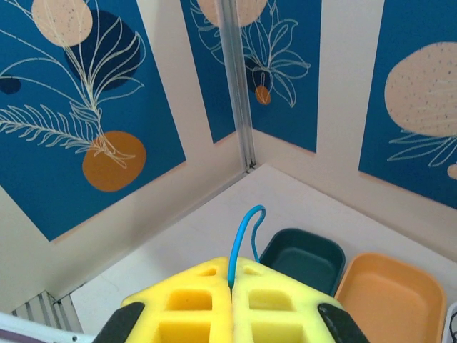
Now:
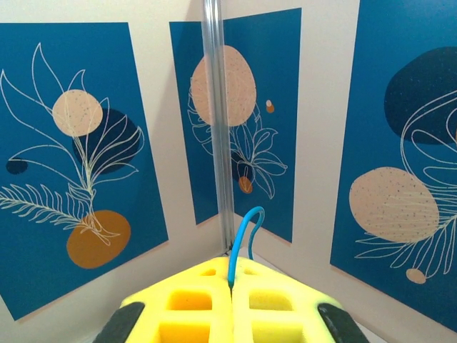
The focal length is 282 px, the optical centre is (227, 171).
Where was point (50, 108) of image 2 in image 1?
[28, 11]
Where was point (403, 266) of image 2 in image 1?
[445, 162]
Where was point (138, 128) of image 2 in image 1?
[136, 34]
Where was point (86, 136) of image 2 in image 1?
[78, 45]
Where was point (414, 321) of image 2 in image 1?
[450, 220]
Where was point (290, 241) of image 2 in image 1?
[314, 151]
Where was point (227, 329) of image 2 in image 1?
on the gripper
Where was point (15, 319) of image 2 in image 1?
[49, 239]
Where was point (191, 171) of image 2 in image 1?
[202, 84]
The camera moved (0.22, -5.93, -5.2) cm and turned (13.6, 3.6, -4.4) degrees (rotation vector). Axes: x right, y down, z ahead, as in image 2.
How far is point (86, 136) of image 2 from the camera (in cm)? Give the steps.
Match in image 1: (78, 45)
Lens distortion: small
With the camera's turn undone = (78, 45) rotated by (-13.6, -3.6, 4.4) degrees = (75, 105)
Shift in y = 105 - 136 = -31 px
Pixels from centre = 105 - 171 = -66 px
Depth = (focal length * move down - pixels from centre * move ahead) / shift = (282 * (-5.93) - (-66) * (-5.2)) / (-31) = (-1672.26 - 343.2) / (-31) = -2015.46 / (-31) = 65.0 cm
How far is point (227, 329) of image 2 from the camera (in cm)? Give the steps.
Match in image 1: it moves with the camera, so can't triangulate
Depth ≈ 5.5 cm
